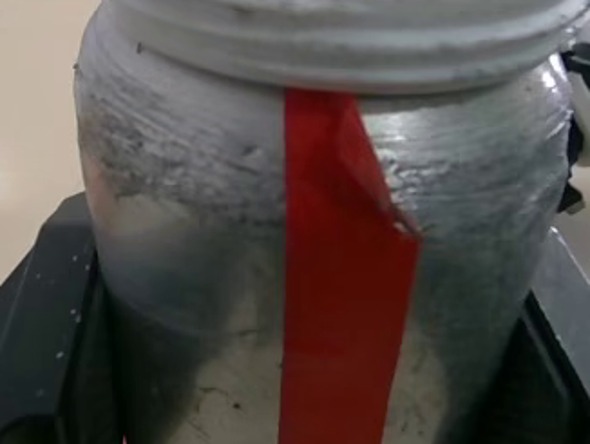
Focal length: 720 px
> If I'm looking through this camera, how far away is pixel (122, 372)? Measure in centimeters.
Estimated at 7.3 cm.
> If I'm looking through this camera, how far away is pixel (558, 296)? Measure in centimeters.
Estimated at 7.1 cm.
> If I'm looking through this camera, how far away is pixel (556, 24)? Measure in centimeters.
Estimated at 5.8 cm.
